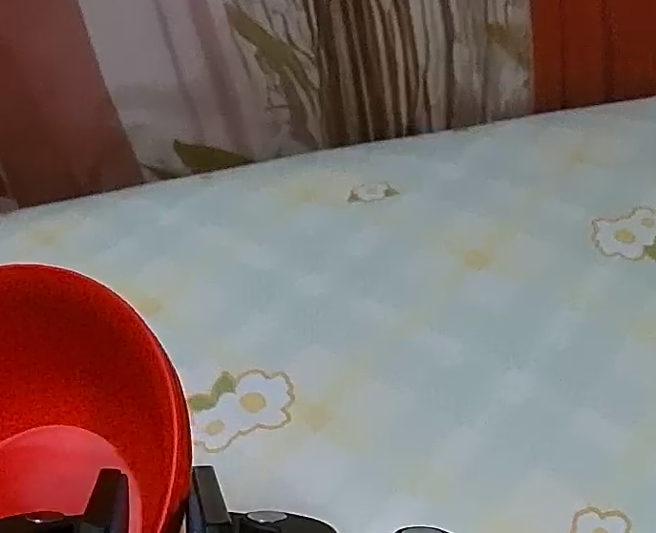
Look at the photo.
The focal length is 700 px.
which nearer point (275, 55) or point (109, 409)	Point (109, 409).
depth difference (point (514, 117) farther than point (281, 209))	88 mm.
farther from viewpoint point (46, 11) vs point (595, 506)	Point (46, 11).
point (640, 36) depth value	438 mm.
distance point (275, 55) to point (595, 506)	339 mm.
